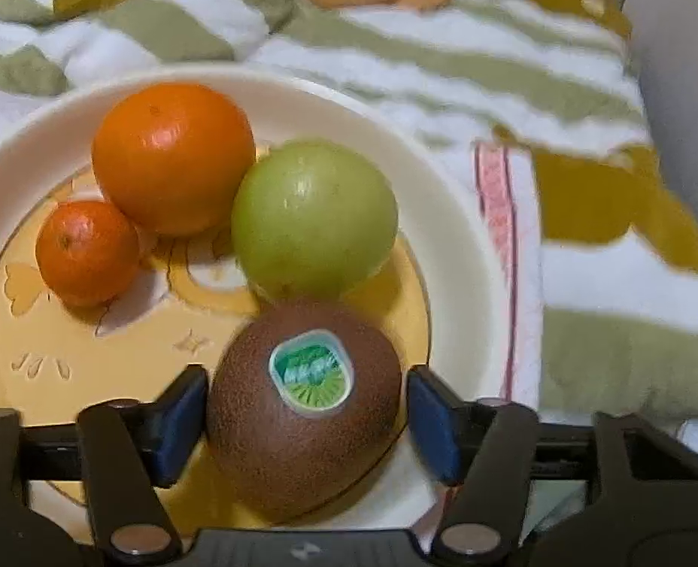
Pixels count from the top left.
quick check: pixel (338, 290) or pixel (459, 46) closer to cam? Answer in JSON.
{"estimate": "pixel (338, 290)"}

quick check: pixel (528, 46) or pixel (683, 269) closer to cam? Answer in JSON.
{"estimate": "pixel (683, 269)"}

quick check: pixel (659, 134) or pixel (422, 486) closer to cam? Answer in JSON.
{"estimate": "pixel (422, 486)"}

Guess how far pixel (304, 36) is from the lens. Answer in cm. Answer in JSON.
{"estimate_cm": 63.3}

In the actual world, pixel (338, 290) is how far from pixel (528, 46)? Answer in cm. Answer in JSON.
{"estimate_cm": 61.9}

